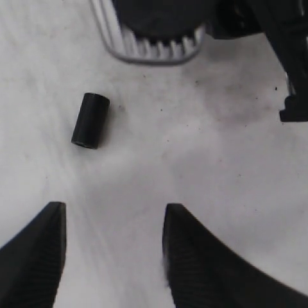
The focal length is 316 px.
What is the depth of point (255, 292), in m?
0.07
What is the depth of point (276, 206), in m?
0.21
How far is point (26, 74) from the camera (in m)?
0.21
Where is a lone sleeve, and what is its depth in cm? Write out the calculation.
Pixel: (90, 119)
Opposite edges: (84, 147), (97, 94)
Size in the image = √((97 - 84)² + (147 - 94)²) = 55 px
True size ≈ 3.5 cm
Depth = focal length · true size / size in the image = 316 · 3.5 / 55 = 20.1 cm
